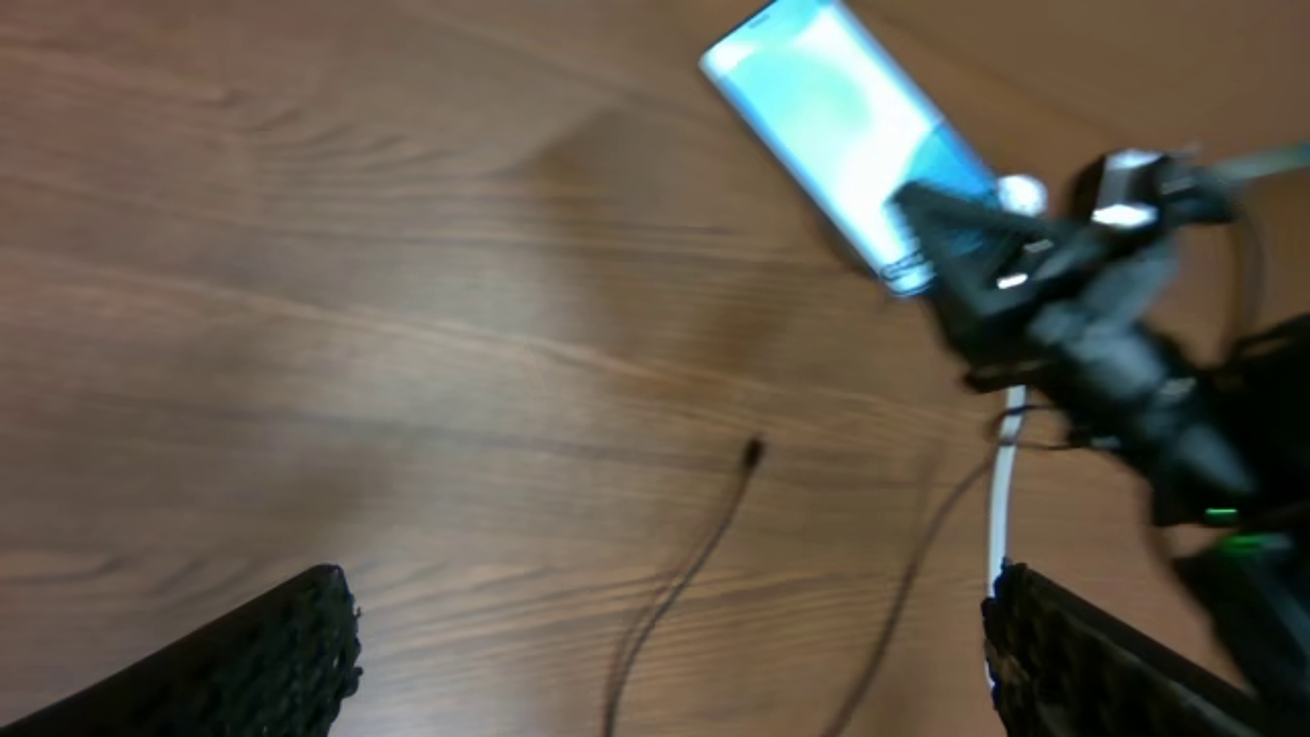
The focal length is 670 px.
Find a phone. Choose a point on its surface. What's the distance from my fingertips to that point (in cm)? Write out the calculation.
Where the fingertips would meet: pixel (650, 605), depth ≈ 9.5 cm
Phone: pixel (844, 119), depth ≈ 31.7 cm
Forward = object depth − fingertip depth = 31.7 − 9.5 = 22.2 cm
Right of the fingertips ≈ 9.0 cm
Down from the fingertips ≈ -15.3 cm
Straight-line distance = √(forward² + right² + down²) = √(22.2² + 9.0² + (-15.3)²) = 28.4 cm
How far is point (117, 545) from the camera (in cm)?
37.3
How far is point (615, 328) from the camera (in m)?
0.51
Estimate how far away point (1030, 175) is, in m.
0.73
